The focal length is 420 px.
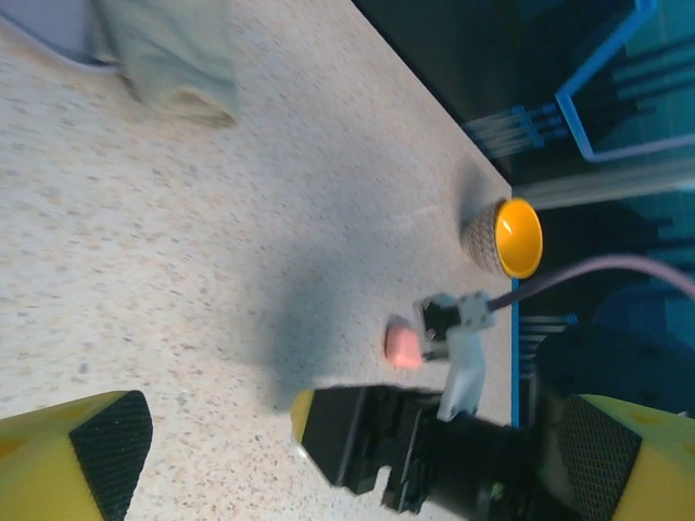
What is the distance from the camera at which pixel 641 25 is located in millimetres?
470

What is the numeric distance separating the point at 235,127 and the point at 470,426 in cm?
26.4

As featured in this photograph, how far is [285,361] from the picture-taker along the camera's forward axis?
1.122 ft

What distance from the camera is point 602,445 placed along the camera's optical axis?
0.256ft

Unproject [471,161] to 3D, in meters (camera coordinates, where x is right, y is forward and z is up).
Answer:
(0.205, 0.697, 0.163)

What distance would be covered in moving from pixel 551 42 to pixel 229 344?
1.650 feet

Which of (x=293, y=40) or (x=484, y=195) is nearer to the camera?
(x=293, y=40)

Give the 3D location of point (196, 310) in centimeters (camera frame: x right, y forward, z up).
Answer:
(-10.2, 28.4, -3.4)

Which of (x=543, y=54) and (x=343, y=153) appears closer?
(x=343, y=153)

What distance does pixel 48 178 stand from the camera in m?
0.222

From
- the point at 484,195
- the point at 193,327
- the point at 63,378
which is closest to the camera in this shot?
the point at 63,378

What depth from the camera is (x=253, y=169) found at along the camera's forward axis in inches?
13.13

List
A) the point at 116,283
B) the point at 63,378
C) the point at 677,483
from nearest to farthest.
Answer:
the point at 677,483, the point at 63,378, the point at 116,283

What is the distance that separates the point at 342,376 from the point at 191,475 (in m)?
0.161

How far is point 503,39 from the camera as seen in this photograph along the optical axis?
50.4 centimetres

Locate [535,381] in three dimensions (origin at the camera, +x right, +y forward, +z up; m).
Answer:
(0.079, 0.175, -0.051)

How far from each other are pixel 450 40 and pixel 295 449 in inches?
19.09

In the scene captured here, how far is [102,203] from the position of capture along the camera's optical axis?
0.243 m

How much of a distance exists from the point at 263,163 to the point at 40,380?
0.209m

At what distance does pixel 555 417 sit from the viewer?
16.4cm

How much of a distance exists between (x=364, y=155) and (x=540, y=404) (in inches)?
13.22

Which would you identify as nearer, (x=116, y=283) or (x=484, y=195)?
(x=116, y=283)

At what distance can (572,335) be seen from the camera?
0.631 feet
